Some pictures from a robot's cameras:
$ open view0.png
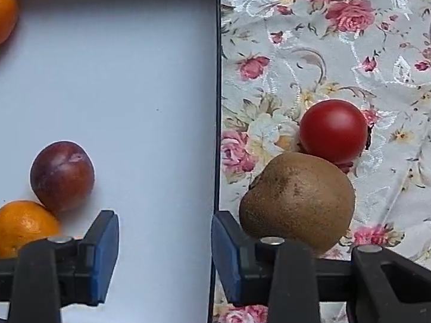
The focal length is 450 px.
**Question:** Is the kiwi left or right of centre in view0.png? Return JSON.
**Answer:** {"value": "right"}

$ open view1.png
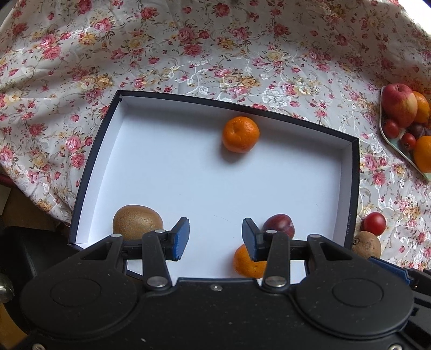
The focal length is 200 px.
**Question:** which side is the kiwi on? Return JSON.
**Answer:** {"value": "left"}

